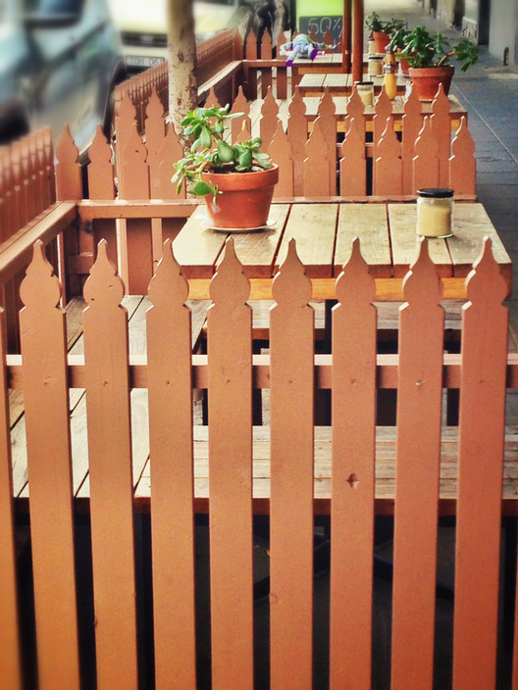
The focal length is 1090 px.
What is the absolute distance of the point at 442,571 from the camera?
3.85 m

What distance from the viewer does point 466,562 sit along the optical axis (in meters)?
2.54

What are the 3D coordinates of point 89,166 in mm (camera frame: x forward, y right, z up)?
(4957, -769, 814)

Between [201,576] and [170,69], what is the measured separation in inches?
108

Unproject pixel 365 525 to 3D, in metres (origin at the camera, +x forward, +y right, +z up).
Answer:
(2.54, 0.25, -0.42)

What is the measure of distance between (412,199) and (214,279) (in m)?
2.66

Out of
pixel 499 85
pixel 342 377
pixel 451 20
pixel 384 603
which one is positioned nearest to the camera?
pixel 342 377

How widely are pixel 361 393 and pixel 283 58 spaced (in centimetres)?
1167

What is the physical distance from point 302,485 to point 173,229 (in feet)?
8.97

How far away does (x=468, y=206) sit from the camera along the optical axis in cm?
445

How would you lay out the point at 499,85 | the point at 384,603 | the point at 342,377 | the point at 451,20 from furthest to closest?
the point at 451,20, the point at 499,85, the point at 384,603, the point at 342,377

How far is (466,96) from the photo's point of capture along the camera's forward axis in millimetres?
17141

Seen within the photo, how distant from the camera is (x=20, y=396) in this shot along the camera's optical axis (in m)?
3.79

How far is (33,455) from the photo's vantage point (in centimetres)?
258

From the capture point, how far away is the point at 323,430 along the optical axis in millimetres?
3117

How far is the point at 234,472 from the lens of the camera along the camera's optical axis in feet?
8.34

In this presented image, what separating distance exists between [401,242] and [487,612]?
1.55 metres

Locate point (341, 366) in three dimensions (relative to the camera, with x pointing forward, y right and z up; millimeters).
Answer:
(2449, 186, -47)

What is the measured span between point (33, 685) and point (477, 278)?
157 cm

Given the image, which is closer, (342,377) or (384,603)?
(342,377)

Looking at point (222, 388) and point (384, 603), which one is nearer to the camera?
point (222, 388)

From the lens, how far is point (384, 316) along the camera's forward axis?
4.54 metres

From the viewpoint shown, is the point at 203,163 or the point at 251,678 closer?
the point at 251,678
